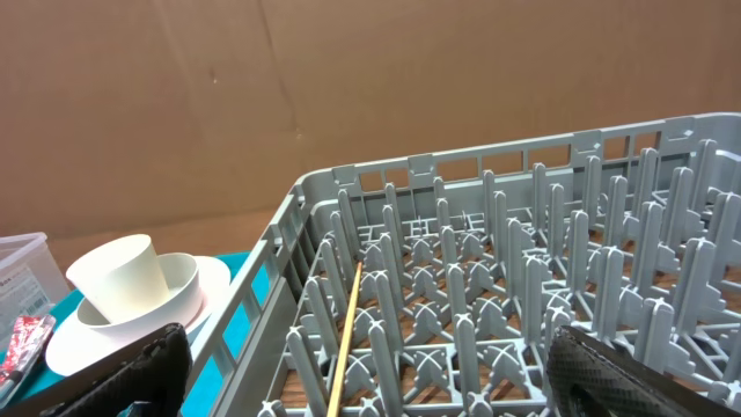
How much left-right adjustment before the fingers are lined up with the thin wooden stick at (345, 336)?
left: 0.019 metres
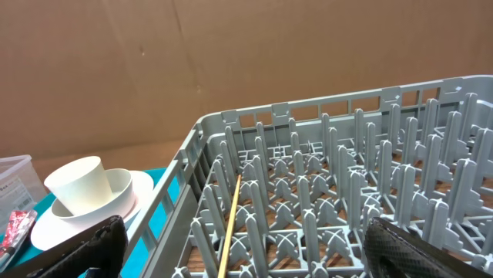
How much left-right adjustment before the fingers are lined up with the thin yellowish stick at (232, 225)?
left: 0.016 metres
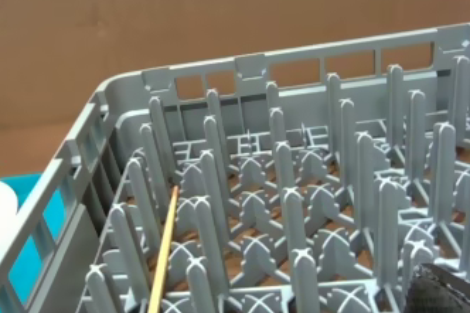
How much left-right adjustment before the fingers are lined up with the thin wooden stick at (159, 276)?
left: 0.018 metres
